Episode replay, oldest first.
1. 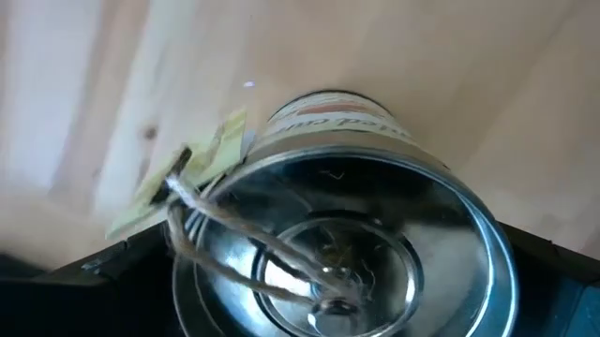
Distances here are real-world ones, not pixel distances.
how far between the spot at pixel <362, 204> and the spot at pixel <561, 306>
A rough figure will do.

4 cm

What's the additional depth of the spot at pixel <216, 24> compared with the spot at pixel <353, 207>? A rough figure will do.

6 cm

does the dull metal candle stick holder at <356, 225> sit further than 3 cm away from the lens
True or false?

True

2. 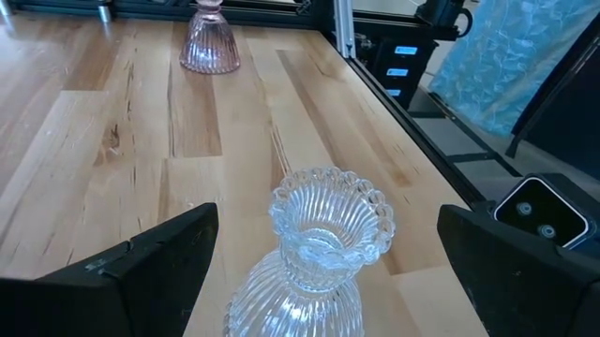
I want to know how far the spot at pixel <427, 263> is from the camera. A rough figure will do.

19 cm

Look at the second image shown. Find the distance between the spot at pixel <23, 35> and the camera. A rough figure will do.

34 cm

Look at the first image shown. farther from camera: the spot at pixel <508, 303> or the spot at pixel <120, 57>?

The spot at pixel <120, 57>

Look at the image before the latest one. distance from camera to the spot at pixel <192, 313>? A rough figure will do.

8 cm

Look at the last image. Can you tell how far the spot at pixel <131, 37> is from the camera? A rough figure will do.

38 cm

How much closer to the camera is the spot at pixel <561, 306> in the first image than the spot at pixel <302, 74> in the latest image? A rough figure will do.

31 cm

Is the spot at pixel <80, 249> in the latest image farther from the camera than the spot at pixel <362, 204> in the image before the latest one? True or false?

True

